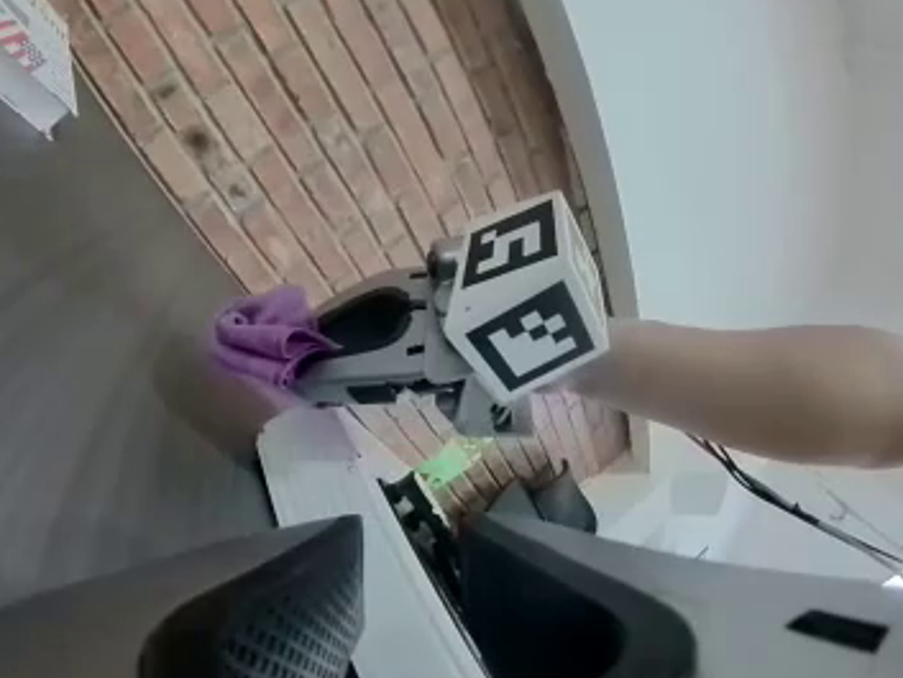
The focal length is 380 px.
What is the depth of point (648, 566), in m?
0.058
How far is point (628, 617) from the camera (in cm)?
4.7
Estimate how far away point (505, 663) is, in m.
0.076
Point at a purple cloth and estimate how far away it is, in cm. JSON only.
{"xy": [264, 336], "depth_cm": 21.3}
